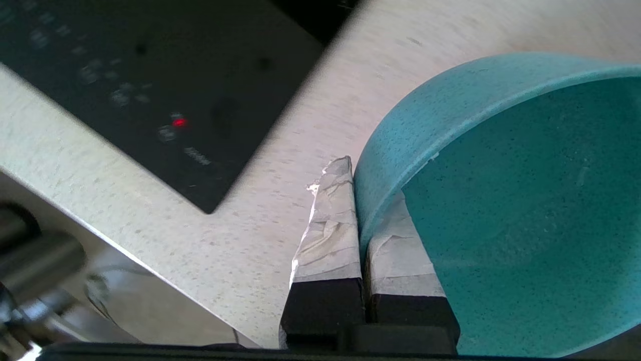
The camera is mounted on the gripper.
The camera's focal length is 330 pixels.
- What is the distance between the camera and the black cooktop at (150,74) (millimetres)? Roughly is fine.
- 270 millimetres
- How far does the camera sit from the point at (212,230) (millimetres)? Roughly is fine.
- 313 millimetres
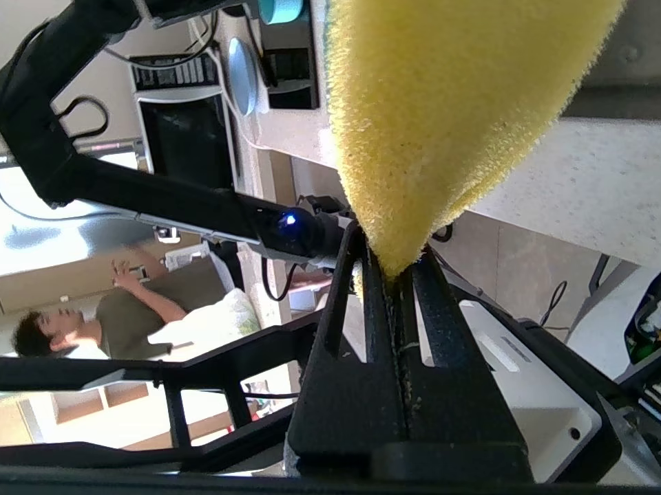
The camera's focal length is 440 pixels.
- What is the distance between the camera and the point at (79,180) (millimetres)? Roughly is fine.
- 525 millimetres
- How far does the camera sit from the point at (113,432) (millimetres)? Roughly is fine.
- 3683 millimetres
